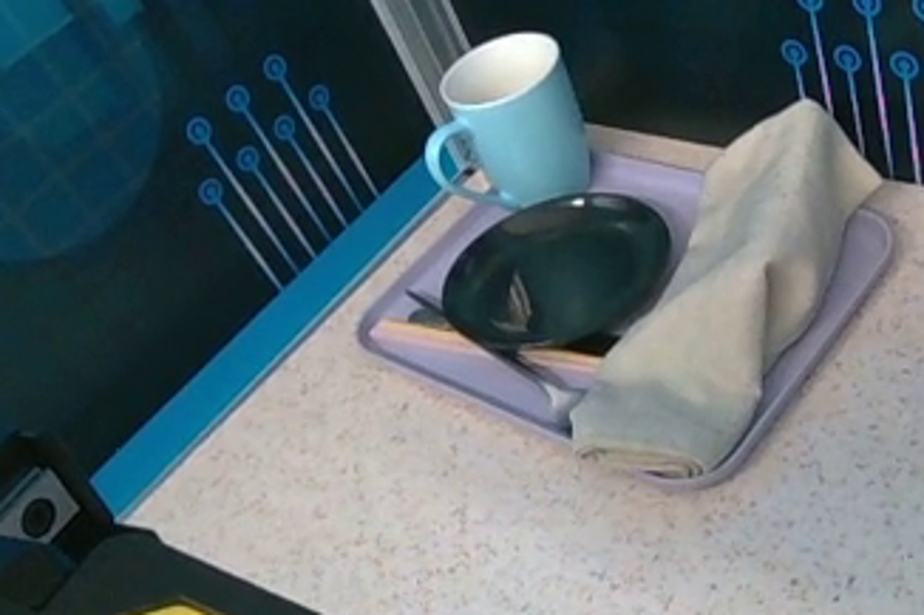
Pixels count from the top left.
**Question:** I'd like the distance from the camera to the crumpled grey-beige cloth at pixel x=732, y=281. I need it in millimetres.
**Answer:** Depth: 595 millimetres.

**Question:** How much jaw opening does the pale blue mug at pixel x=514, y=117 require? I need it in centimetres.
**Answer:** I'd say 10.5 centimetres.

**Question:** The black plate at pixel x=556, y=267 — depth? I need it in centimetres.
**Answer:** Maybe 72.0 centimetres.

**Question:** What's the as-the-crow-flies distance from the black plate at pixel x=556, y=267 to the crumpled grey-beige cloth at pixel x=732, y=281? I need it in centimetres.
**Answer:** approx 16.2 centimetres

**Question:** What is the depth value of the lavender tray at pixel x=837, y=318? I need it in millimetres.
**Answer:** The lavender tray at pixel x=837, y=318 sits about 625 millimetres away.

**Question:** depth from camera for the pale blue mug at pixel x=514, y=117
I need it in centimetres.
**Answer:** 71.0 centimetres.

